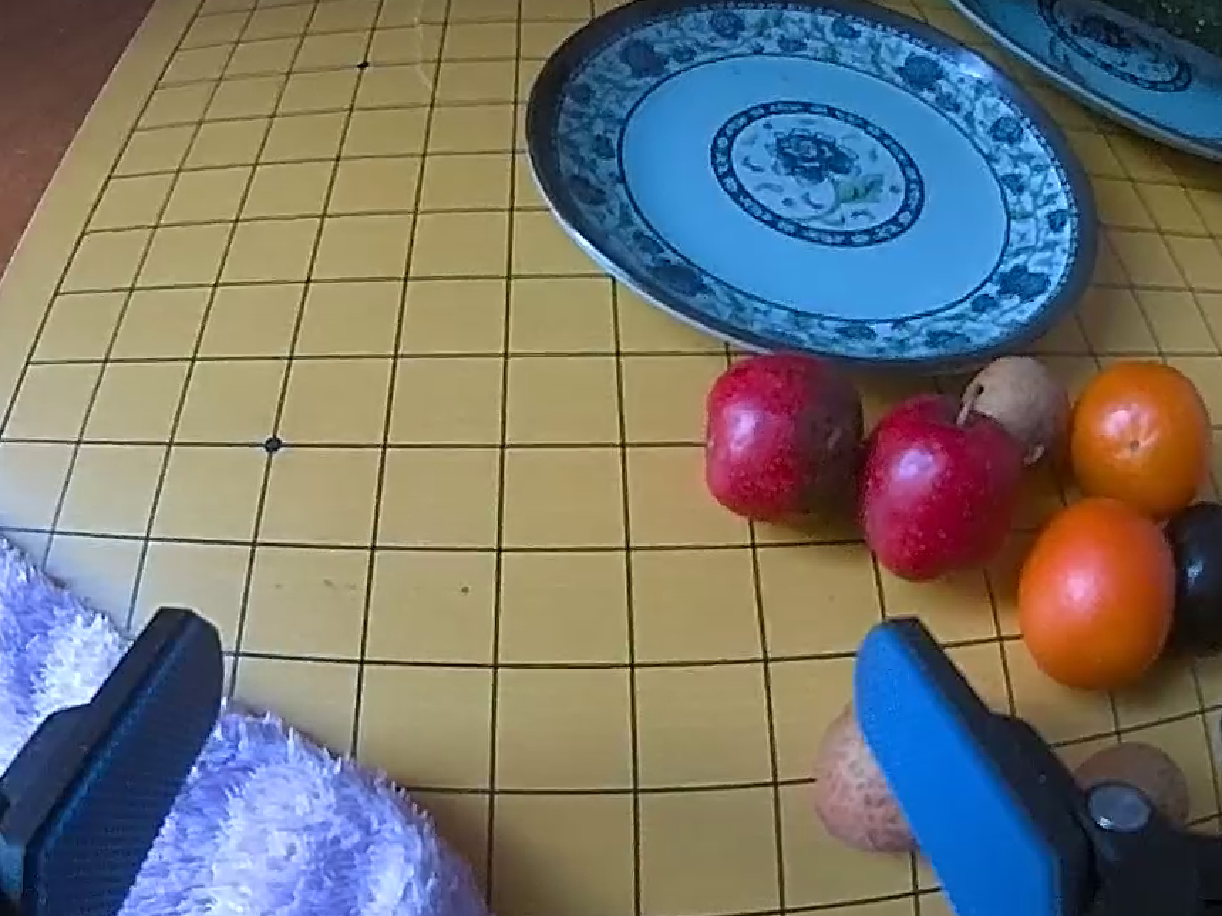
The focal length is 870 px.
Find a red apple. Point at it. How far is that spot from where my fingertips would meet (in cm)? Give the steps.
Where the fingertips would meet: at (530, 609), depth ≈ 13.1 cm
Red apple: at (784, 416), depth ≈ 14.0 cm
Forward = object depth - fingertip depth = 14.0 - 13.1 = 0.9 cm
Right of the fingertips ≈ 4.2 cm
Down from the fingertips ≈ -2.9 cm
Total distance = √(forward² + right² + down²) = √(0.9² + 4.2² + (-2.9)²) = 5.2 cm
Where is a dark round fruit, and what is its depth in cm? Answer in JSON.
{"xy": [1219, 569], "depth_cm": 12.2}
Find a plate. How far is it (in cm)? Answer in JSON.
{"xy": [800, 171], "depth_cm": 21.1}
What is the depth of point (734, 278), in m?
0.188
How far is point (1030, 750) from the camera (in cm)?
7.4
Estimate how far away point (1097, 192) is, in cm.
21.3
